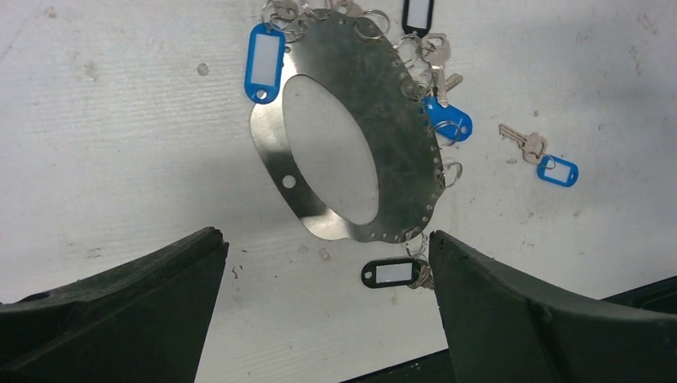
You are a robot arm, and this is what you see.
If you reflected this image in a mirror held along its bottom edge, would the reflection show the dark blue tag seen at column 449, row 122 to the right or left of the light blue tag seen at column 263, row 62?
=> Right
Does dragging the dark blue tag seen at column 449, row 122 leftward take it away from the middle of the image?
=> No
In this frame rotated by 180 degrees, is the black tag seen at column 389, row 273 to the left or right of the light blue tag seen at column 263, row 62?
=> Left
